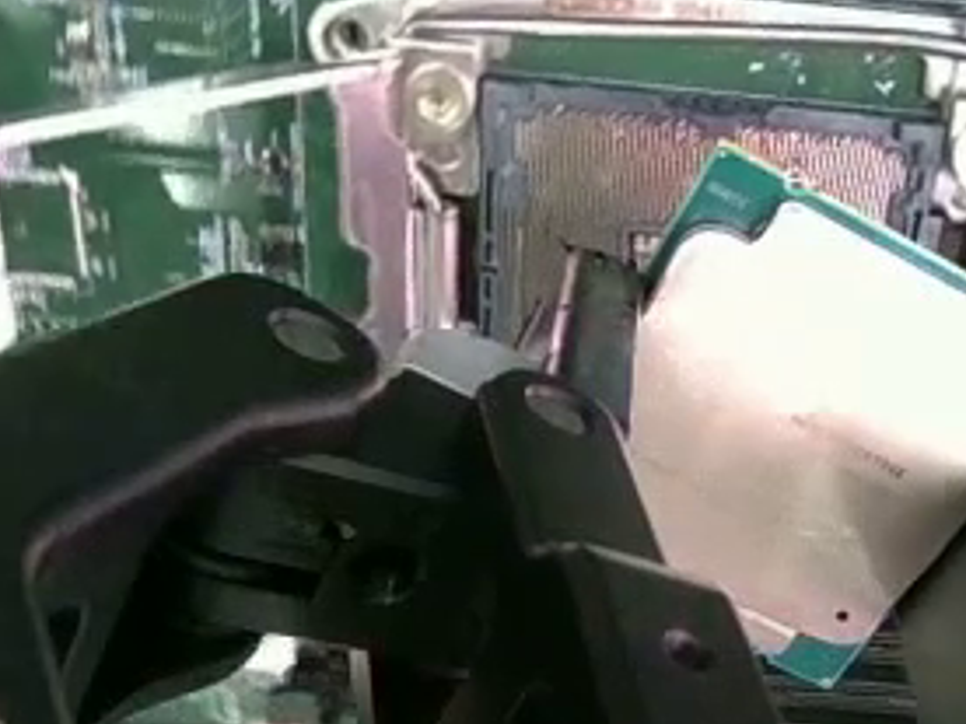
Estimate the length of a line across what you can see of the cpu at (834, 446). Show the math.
Actual span: about 4.2 cm
Edge pixels: (639, 326), (961, 524)
Apparent span = sqrt((961 - 639)^2 + (524 - 326)^2) = 378 px
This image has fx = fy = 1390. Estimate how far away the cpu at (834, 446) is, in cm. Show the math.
Depth = focal length * actual span / apparent span = 1390 * 4.2 / 378 = 15.4 cm
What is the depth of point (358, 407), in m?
0.102
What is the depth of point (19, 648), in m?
0.068
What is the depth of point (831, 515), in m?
0.152
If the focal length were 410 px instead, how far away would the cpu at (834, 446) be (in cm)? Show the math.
Depth = focal length * actual span / apparent span = 410 * 4.2 / 378 = 4.6 cm
